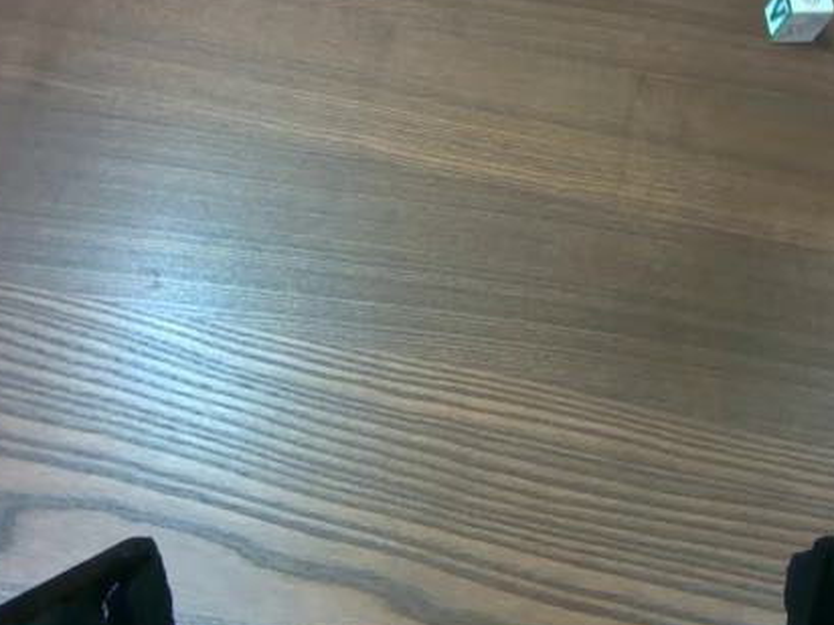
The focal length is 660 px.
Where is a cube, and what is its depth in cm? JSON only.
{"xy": [800, 7], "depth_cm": 42.7}
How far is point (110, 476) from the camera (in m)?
0.343
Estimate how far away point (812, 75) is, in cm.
45.0
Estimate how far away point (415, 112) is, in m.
0.416
